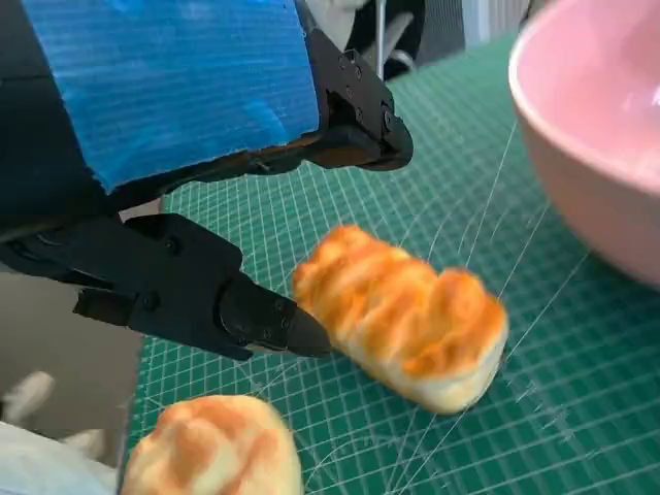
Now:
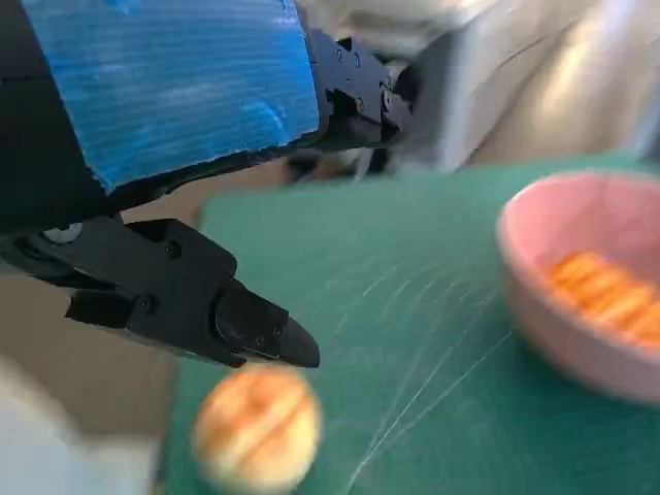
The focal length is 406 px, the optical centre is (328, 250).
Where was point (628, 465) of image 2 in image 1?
out of view
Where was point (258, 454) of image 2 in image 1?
out of view
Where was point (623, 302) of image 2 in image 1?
out of view
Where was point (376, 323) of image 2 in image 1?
hidden
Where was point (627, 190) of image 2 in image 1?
out of view
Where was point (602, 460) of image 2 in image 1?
out of view
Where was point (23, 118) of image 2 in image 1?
on the gripper
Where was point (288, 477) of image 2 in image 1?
out of view
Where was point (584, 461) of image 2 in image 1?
out of view
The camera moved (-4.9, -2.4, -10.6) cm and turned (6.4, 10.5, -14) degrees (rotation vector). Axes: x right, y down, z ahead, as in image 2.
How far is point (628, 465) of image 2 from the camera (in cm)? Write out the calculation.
Same point in image 1: out of view, so can't triangulate
Estimated depth ≈ 26.2 cm
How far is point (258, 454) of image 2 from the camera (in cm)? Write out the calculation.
Same point in image 1: out of view, so can't triangulate
Estimated depth ≈ 22.8 cm
